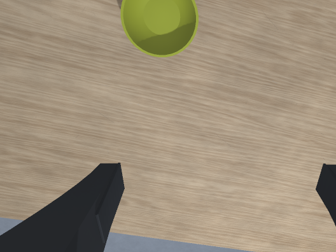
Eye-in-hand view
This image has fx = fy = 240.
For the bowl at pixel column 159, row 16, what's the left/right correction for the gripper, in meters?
left 0.057 m
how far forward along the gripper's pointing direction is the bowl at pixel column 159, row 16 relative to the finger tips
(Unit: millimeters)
approximately 259 mm
